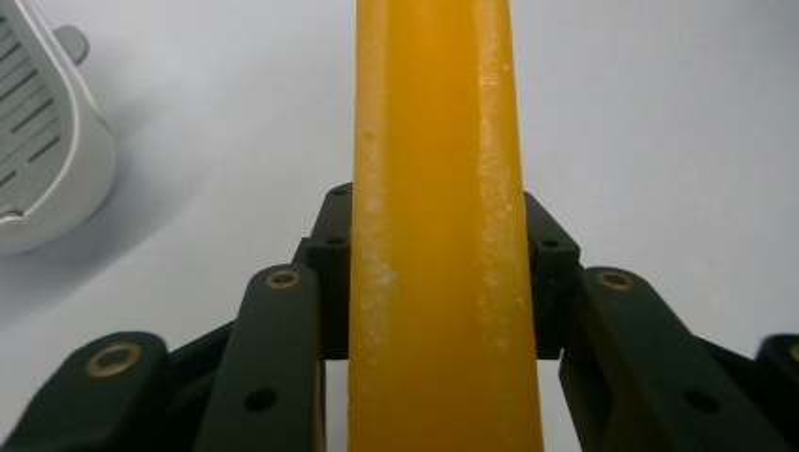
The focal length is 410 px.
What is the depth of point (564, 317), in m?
0.08
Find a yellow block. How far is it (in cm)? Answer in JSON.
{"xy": [441, 339], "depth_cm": 7.0}
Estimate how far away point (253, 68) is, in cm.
22.4
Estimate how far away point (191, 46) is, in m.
0.23
